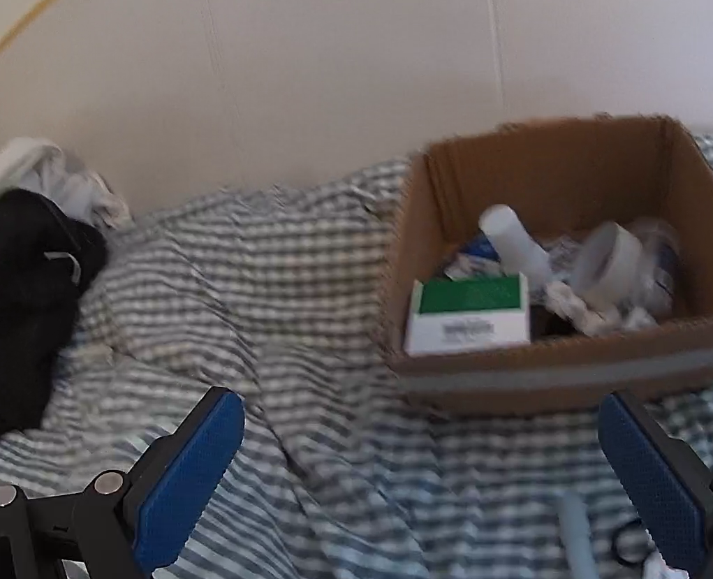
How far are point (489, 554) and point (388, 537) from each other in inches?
2.69

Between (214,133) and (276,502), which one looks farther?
(214,133)

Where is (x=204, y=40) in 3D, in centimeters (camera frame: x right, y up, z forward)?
(-21.0, 31.5, 46.6)

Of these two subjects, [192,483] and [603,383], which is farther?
[603,383]

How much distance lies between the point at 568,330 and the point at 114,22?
70.2 cm

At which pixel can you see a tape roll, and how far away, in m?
(611, 257), 0.302 m

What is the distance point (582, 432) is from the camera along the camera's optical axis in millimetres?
295

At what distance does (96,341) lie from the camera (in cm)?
50.6

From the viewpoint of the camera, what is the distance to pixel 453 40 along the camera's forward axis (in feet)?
1.321

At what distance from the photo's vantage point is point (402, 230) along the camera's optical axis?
1.047 ft

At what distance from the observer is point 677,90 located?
1.153ft

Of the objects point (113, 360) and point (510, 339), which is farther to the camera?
point (113, 360)

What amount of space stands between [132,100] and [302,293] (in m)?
0.417

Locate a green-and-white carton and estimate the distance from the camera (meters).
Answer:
[470,313], 0.293 meters

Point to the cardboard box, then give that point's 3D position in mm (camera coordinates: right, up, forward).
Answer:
[569, 374], at (133, -56, 244)

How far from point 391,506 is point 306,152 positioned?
0.432 m

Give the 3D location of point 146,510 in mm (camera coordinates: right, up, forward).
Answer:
(-42, -42, 67)

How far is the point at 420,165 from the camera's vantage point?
370mm

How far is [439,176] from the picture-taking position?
1.291 feet

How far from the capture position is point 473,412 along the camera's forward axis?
31.2 cm
